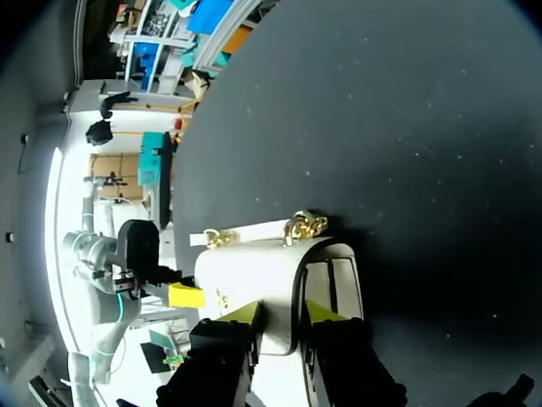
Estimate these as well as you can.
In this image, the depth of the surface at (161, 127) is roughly 3048 mm.
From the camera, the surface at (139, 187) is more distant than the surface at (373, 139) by 2596 mm.
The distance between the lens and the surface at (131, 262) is 231 mm.
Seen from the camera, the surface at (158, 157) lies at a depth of 1262 mm.
